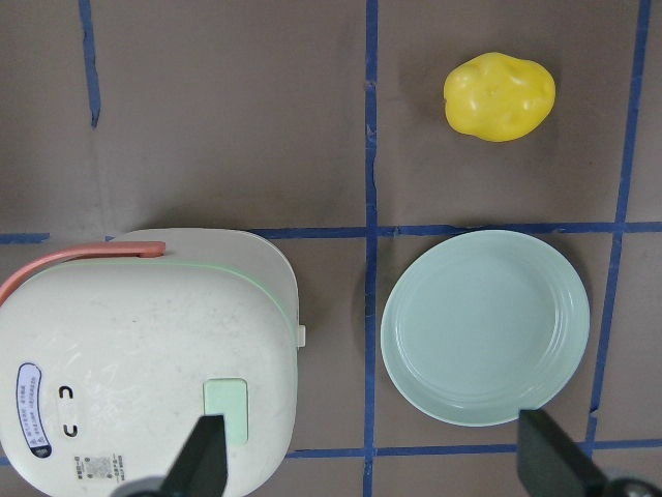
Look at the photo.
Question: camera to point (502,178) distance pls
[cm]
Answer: 44.4 centimeters

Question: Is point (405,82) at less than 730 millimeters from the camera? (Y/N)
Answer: Y

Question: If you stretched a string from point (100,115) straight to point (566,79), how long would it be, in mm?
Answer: 412 millimeters

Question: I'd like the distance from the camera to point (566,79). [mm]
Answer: 424 millimeters

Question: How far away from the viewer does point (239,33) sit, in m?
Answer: 0.410 meters

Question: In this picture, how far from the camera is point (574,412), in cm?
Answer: 50.5 centimeters

